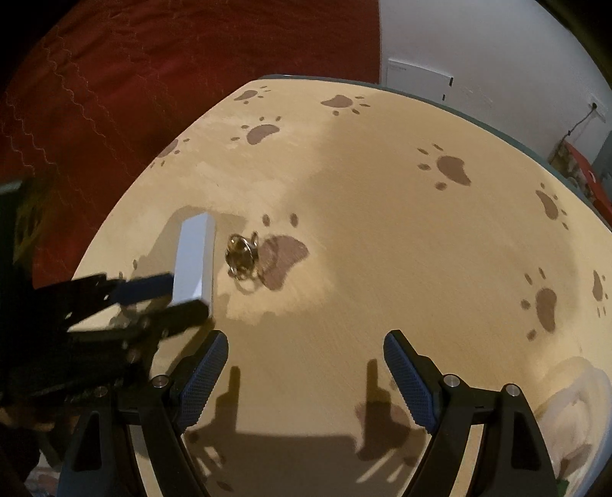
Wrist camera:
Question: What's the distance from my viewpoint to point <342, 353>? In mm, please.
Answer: 143 mm

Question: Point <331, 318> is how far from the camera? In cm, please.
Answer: 15.4 cm

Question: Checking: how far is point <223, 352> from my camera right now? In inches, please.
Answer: 4.2 in

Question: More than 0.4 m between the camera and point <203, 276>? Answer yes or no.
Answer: no

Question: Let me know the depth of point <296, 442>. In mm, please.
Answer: 123 mm

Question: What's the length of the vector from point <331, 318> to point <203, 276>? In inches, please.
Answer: 3.7 in

